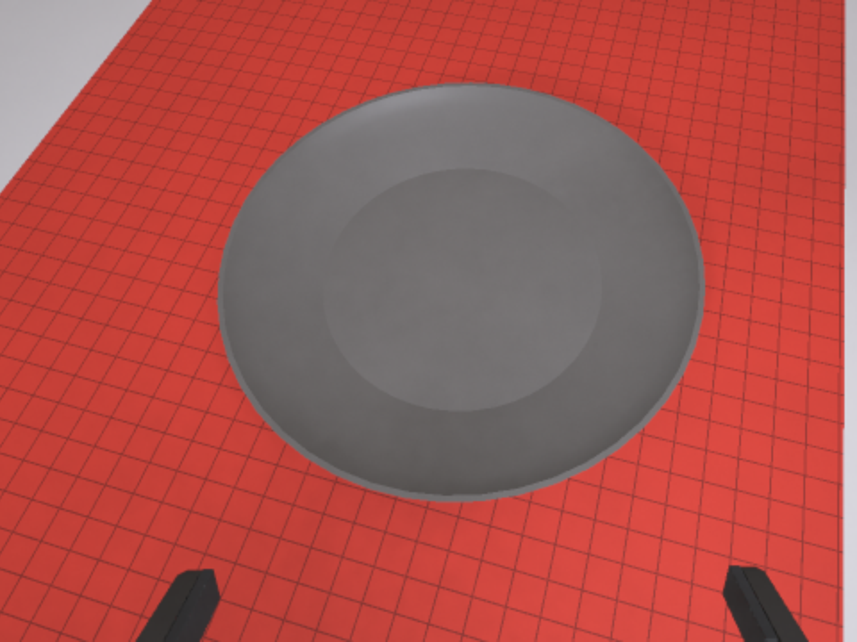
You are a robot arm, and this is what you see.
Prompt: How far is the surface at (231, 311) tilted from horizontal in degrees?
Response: 36 degrees.

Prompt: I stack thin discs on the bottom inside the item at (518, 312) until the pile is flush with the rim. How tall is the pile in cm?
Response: 2.1 centimetres.

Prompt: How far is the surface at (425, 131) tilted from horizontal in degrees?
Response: 25 degrees.

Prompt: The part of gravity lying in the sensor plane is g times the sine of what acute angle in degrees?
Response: 27 degrees.

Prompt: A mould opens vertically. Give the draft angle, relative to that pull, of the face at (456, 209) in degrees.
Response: 90 degrees.

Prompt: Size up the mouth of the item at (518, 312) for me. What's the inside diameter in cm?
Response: 22.0 centimetres.

